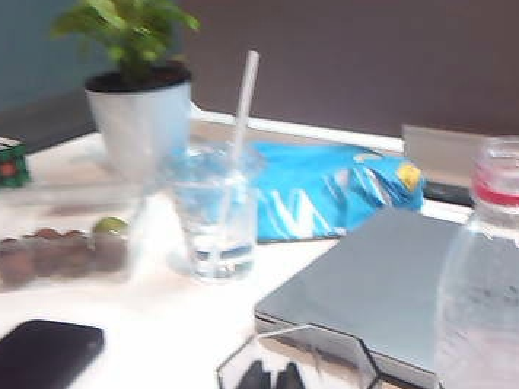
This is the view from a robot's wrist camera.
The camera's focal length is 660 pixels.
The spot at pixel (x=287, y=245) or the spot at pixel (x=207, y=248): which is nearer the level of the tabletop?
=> The spot at pixel (x=287, y=245)
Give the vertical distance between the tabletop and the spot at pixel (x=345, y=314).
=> 22 millimetres
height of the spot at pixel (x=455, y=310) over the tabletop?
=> 172 millimetres
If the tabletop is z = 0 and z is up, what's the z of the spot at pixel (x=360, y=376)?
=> 92 millimetres
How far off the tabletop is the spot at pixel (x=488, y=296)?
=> 179 millimetres
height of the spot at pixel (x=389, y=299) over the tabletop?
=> 21 millimetres
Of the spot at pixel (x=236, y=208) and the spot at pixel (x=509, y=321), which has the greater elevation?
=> The spot at pixel (x=509, y=321)
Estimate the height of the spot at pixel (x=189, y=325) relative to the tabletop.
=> 0 millimetres
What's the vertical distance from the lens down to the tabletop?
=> 317 millimetres
